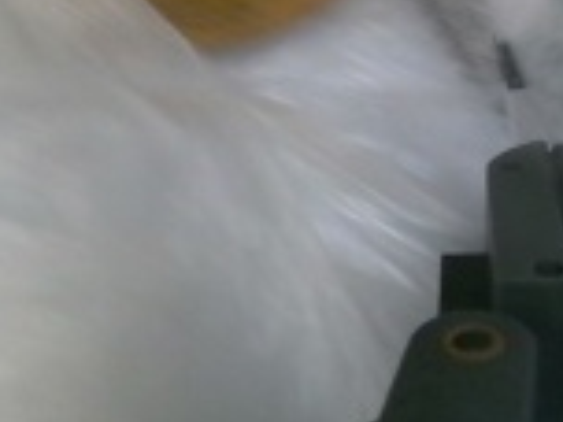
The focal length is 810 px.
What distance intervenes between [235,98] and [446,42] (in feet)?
0.095

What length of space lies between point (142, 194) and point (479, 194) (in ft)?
0.132

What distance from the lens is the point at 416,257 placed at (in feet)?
0.316

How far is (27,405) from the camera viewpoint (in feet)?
0.313

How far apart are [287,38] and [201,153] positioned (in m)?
0.017

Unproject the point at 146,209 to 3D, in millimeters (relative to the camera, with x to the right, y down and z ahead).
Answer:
(-15, 0, 100)

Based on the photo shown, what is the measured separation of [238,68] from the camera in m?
0.102

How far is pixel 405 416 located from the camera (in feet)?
0.203

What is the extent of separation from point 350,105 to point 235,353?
0.113 ft

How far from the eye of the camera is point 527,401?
6.1cm

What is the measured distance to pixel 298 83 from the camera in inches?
4.15

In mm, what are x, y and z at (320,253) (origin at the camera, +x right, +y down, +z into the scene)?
(5, 5, 98)

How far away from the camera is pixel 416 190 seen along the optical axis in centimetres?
10.1

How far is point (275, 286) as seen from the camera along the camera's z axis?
9.8 cm

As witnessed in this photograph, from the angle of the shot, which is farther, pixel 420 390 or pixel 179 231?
pixel 179 231

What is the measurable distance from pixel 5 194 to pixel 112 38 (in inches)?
0.84

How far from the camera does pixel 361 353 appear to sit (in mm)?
95

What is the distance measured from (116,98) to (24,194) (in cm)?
1.5

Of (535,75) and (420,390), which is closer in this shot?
(420,390)

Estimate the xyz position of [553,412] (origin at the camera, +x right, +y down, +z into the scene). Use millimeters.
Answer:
(27, 20, 77)

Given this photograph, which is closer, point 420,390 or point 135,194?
point 420,390
